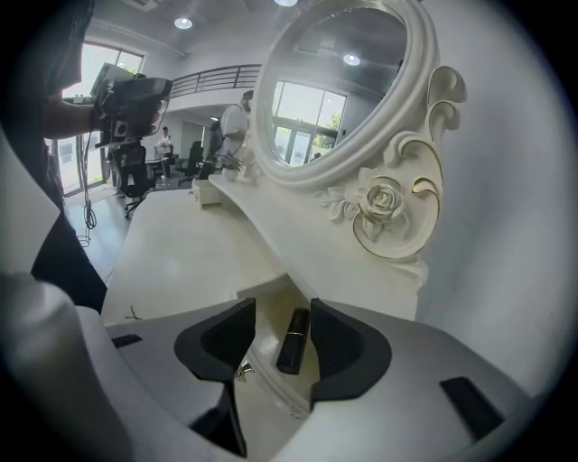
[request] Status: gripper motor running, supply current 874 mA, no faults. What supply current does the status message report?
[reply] 874 mA
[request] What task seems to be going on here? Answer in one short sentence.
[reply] The gripper seems to be picking up or placing a small black tube in an open drawer.
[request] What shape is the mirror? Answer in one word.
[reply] Oval
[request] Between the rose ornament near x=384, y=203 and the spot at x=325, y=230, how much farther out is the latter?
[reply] 10.4 cm
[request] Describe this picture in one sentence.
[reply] A gripper with black fingers reaches toward a small black tube in an open drawer of a white dressing table with an ornate mirror, inside a bright room.
